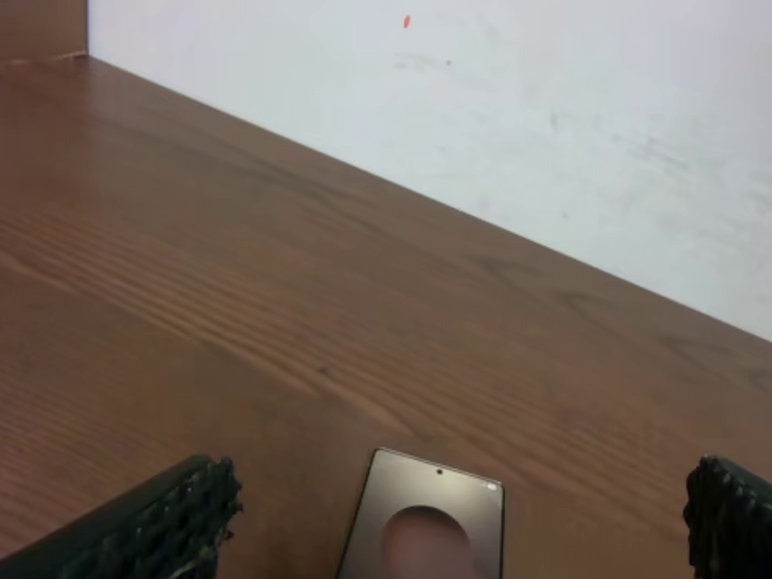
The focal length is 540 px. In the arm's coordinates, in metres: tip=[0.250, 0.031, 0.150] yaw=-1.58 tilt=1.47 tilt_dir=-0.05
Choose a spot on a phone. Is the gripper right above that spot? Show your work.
Phone: pixel (423, 546)
Going straight down, the gripper lands: below the image
Error right in the image ≈ 0.038 m
Error up in the image ≈ 0.093 m
Image right, in the arm's axes = (cos(yaw), sin(yaw)) = (cos(-1.58), sin(-1.58)) = (-0.009, -1.000)
Image up, in the arm's axes = (-sin(yaw), cos(yaw)) = (1.000, -0.009)
Move = error right × image right + error up × image up = 0.038 × (-0.009, -1.000) + 0.093 × (1.000, -0.009) = (0.093, -0.039) m
Goal = tip + move = (0.250, 0.031) + (0.093, -0.039) = (0.343, -0.008) m
Length of the move = √(0.093² + (-0.039)²) = 0.101 m
Lined up (within 0.02 m)? 0.101 ≥ 0.02, so no
